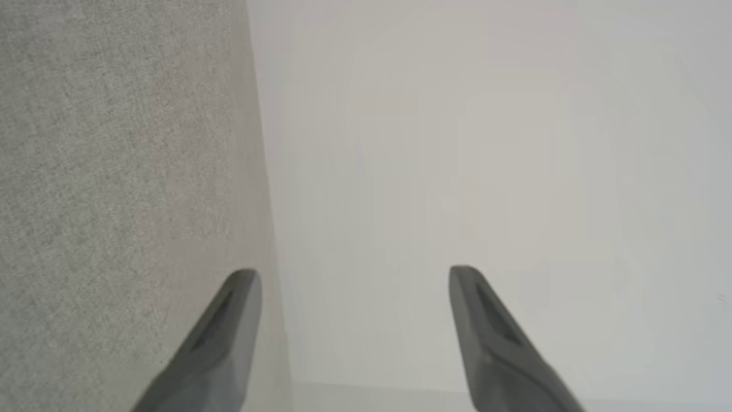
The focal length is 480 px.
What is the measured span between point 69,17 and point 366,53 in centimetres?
41.1

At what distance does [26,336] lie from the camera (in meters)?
0.153

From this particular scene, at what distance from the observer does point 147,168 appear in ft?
0.699

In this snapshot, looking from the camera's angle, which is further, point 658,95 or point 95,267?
point 658,95

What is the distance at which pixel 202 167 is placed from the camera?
0.267 m

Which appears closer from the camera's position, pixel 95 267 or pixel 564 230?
pixel 95 267

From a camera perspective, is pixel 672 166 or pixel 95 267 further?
pixel 672 166

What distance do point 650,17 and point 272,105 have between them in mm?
427

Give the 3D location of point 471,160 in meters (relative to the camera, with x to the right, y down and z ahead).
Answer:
(0.132, -0.056, 0.597)

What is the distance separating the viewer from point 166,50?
0.744ft

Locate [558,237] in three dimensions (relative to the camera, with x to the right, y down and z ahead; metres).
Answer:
(0.249, 0.041, 0.617)

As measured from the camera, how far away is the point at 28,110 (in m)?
0.149

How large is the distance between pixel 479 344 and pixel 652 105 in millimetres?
538

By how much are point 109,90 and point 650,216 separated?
23.44 inches

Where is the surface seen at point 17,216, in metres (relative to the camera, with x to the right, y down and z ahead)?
(-0.110, 0.003, 0.147)

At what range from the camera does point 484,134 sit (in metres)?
0.576

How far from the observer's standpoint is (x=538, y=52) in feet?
1.698

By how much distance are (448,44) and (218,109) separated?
0.323 m

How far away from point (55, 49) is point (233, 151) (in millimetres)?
157

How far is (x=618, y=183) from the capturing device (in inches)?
22.20

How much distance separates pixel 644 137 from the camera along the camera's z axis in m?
0.532

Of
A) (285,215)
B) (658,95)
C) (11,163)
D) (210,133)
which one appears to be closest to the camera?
(11,163)

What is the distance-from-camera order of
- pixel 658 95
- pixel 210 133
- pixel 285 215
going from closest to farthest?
1. pixel 210 133
2. pixel 658 95
3. pixel 285 215
